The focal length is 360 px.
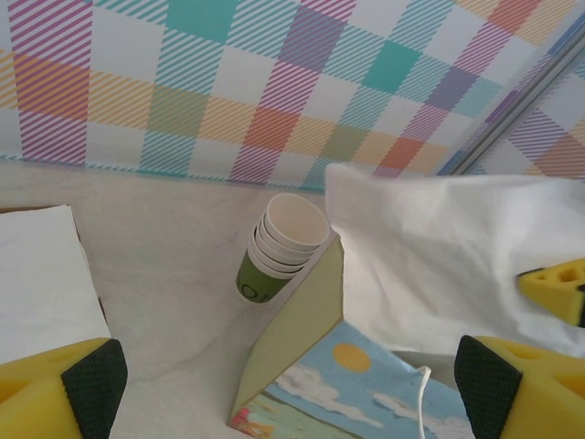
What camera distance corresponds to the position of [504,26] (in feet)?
2.190

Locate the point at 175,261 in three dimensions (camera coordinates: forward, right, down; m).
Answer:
(0.549, -0.171, 0.062)

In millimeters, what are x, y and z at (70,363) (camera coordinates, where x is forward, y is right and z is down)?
(74, -45, 30)

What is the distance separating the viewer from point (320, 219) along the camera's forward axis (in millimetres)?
486

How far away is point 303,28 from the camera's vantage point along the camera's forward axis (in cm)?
55.4

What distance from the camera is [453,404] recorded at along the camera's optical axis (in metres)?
0.269

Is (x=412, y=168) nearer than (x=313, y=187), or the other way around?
(x=313, y=187)

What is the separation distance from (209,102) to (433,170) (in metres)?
0.631

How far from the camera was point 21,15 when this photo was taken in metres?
0.435

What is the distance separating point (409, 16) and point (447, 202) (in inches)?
19.05

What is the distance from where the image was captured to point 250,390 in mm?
380

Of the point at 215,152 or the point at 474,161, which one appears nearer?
the point at 215,152

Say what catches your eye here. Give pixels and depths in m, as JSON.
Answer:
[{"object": "bag", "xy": [302, 321], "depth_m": 0.316}]

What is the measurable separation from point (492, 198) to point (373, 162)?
62.3 centimetres

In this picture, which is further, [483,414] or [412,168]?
[412,168]

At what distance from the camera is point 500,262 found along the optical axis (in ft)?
0.789

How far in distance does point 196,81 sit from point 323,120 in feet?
0.836

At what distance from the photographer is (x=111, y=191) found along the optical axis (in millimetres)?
587
